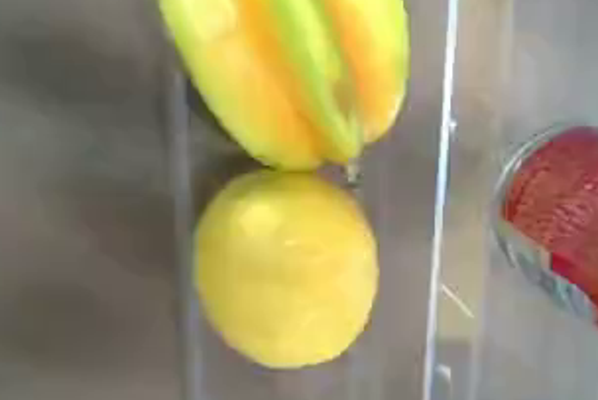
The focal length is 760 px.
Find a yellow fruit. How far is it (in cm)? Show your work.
Location: (286, 270)
Opposite edges: (286, 172), (286, 367)
Span in the image = 367 − 172 = 195 px
Real span ≈ 6.8 cm
Depth = focal length × real span ÷ span in the image = 760 × 6.8 ÷ 195 = 26.5 cm
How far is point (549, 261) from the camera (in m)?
0.21
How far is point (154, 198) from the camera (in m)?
0.29
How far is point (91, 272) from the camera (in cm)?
29.7
